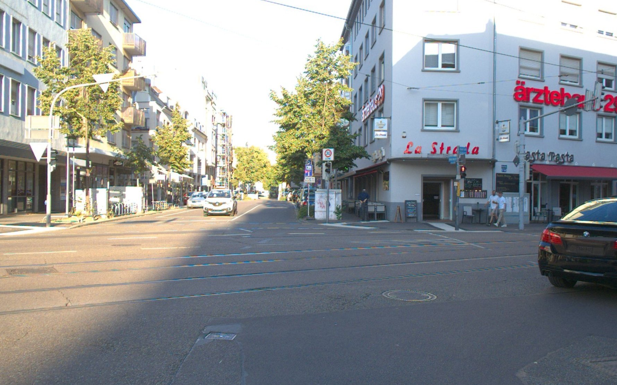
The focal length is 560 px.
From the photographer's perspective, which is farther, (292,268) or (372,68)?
(372,68)

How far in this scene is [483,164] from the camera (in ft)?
99.0

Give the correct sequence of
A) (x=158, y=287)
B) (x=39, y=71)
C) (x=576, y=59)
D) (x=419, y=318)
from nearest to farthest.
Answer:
1. (x=419, y=318)
2. (x=158, y=287)
3. (x=39, y=71)
4. (x=576, y=59)

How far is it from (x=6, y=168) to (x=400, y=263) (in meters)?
24.1

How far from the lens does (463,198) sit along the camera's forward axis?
30172mm

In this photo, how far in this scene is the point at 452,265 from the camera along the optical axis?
11.6 m

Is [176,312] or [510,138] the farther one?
[510,138]

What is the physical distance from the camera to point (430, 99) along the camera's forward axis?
3010 cm

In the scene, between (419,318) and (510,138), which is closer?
(419,318)

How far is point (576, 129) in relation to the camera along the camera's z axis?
33619mm

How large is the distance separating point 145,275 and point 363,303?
13.8 feet

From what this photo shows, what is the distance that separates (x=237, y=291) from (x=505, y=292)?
13.2 feet

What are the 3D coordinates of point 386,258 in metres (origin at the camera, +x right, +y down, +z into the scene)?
(1.77, 1.42, 12.69)

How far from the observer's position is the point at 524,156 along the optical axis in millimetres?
31378

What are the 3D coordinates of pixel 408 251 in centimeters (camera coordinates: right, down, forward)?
(258, 145, 1444)

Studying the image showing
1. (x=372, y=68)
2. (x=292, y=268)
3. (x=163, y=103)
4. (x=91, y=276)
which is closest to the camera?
(x=91, y=276)

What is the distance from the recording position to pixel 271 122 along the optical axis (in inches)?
1314

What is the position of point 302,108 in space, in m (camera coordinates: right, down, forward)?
(-0.36, -4.74, 33.13)

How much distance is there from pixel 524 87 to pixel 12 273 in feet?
93.1

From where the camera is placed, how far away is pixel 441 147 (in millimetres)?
30137

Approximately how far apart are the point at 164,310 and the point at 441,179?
27080mm

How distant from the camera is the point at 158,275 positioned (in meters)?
9.82

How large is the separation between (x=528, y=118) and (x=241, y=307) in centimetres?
2849
